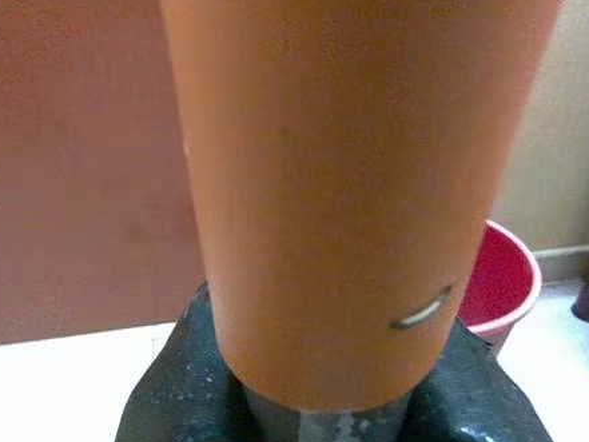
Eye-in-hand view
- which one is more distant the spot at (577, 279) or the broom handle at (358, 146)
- the spot at (577, 279)
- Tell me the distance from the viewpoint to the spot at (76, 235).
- around 0.853 m
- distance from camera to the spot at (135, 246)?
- around 0.887 m
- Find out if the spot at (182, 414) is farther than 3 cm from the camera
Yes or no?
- yes
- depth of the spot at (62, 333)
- around 0.977 m
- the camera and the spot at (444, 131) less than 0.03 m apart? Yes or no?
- no
